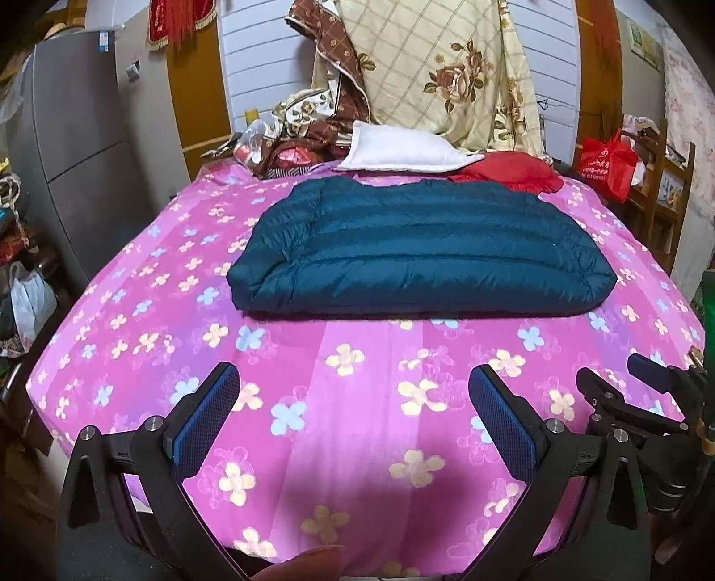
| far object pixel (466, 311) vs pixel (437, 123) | Pixel (437, 123). |
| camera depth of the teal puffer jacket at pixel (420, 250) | 304 mm. |
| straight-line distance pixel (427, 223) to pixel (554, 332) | 222 mm. |
